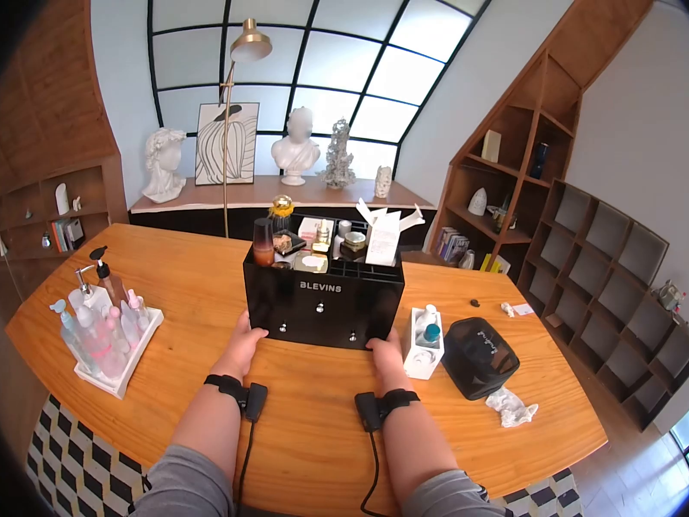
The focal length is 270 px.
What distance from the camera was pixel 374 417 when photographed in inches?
14.71

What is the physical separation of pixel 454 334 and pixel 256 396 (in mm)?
415

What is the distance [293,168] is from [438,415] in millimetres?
2208

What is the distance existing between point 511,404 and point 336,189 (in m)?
2.206

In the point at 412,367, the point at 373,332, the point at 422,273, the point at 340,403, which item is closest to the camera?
the point at 340,403

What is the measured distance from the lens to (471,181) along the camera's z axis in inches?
82.65

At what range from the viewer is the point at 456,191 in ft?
7.044

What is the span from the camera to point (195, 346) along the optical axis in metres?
0.469

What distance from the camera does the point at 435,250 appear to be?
8.180 ft

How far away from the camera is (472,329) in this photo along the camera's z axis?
20.22 inches

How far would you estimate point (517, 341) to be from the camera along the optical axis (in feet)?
1.989

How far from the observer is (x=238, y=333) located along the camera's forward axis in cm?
45.8

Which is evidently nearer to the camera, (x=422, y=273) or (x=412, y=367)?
(x=412, y=367)

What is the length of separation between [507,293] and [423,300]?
364 mm

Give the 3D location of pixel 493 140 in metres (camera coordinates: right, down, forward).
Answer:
(1.163, -0.928, 1.695)

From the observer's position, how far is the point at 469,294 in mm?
790

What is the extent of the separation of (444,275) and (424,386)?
1.551 feet

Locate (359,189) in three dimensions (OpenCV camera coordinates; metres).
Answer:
(0.132, -0.616, 2.328)

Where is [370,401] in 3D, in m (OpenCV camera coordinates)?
(0.039, 0.241, 0.398)

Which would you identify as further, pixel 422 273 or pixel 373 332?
pixel 422 273

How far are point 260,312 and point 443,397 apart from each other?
0.421 meters

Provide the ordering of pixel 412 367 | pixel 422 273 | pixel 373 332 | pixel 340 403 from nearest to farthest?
pixel 340 403 → pixel 412 367 → pixel 373 332 → pixel 422 273
